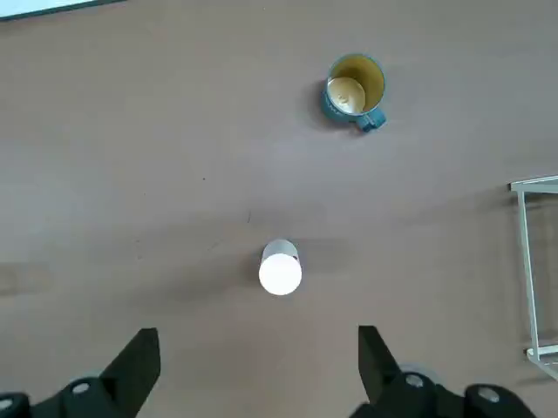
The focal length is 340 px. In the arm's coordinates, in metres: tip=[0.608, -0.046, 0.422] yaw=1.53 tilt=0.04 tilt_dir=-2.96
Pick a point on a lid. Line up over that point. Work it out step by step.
Lid: pixel (279, 267)
Where the gripper would land: (278, 224)
Gap right in the picture ≈ 0.004 m
Gap up in the picture ≈ -0.041 m
Picture right, in the arm's axes = (cos(yaw), sin(yaw)) = (cos(1.53), sin(1.53)) = (0.041, 0.999)
Picture up, in the arm's axes = (-sin(yaw), cos(yaw)) = (-0.999, 0.041)
Move = gap right × picture right + gap up × picture up = 0.004 × (0.041, 0.999) + (-0.041) × (-0.999, 0.041) = (0.041, 0.002) m
Goal = tip + move = (0.608, -0.046) + (0.041, 0.002) = (0.649, -0.044) m
Distance to move = √(0.041² + 0.002²) = 0.041 m
Already lined up (within 0.02 m)? 0.041 ≥ 0.02, so no
